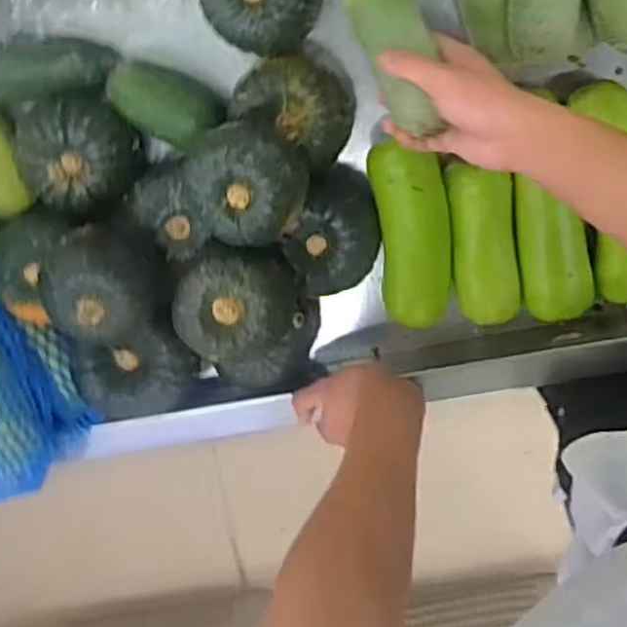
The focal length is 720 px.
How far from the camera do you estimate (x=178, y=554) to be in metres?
1.748

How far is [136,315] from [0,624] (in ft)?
4.320

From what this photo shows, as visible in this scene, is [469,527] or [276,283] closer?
[276,283]

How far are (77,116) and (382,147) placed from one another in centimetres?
27.5

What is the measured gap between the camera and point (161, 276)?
2.143ft

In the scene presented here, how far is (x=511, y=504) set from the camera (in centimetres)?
138.1

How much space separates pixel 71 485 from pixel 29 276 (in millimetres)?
1247

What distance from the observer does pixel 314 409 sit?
71.8 centimetres

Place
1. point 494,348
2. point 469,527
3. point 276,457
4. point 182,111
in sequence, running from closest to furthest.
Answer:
point 182,111 < point 494,348 < point 469,527 < point 276,457

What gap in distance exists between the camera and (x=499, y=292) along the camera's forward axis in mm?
677

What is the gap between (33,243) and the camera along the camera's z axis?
26.81 inches

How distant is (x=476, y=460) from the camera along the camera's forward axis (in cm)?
140.5

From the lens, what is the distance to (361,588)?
453 millimetres

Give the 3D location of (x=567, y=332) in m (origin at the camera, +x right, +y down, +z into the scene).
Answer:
(0.253, 0.018, 0.713)

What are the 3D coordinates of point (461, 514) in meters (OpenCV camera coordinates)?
(0.285, 0.377, 1.418)

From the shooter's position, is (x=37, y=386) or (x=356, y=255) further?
(x=37, y=386)

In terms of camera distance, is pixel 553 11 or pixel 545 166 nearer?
pixel 545 166

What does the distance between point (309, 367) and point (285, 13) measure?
36.4 cm

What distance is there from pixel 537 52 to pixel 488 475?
39.14 inches

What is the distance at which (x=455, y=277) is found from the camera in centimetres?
68.2

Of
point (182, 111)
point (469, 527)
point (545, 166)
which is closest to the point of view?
point (545, 166)

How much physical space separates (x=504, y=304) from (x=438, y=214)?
11.0 centimetres

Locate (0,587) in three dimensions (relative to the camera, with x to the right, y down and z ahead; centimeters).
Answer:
(-67.7, 58.7, 170.1)
